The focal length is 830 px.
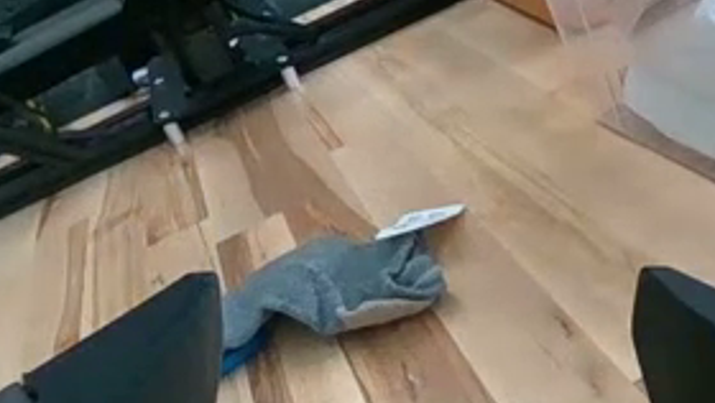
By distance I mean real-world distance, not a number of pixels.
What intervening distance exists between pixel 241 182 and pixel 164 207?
59mm

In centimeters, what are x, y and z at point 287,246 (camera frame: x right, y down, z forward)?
(-3.9, 2.5, 47.1)

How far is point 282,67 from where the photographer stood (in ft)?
2.27

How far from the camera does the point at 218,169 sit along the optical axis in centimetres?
60.4

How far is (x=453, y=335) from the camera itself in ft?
1.16

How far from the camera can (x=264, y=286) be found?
41.7 centimetres

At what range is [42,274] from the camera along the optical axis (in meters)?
0.57

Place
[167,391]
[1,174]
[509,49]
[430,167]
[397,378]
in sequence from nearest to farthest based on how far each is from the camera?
[167,391], [397,378], [430,167], [509,49], [1,174]

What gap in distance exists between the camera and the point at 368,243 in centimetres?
41.8

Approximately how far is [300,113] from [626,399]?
398mm

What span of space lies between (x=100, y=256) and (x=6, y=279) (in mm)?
80

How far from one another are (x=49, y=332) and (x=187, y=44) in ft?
0.93

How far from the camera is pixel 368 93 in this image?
62.0cm

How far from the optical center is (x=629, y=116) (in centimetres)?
44.7

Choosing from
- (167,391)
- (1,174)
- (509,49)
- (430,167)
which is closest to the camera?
(167,391)

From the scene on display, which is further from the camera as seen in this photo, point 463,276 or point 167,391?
point 463,276

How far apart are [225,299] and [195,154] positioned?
0.835 feet

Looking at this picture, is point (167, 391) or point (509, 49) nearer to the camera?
point (167, 391)

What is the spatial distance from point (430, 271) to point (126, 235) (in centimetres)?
26.3

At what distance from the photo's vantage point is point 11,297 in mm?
554

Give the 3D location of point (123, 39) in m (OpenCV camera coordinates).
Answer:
(-0.286, -0.200, 1.009)

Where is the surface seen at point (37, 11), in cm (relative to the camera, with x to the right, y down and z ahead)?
(-41.2, -24.5, 105.5)

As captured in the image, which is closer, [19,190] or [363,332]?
[363,332]
